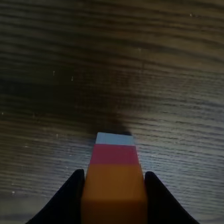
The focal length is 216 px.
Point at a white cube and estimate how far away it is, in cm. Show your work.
Pixel: (115, 139)
Endpoints: (96, 138), (133, 139)
Span in pixels = √((133 − 96)² + (139 − 138)²) = 37 px
Real span ≈ 2.5 cm
Distance = focal length × real span ÷ span in pixels = 216 × 2.5 ÷ 37 = 14.6 cm
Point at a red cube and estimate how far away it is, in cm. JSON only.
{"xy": [115, 155], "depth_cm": 12.2}
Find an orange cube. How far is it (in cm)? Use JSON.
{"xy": [111, 197], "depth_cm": 8.2}
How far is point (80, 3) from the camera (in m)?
0.137
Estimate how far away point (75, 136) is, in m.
0.158
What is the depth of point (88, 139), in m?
0.159
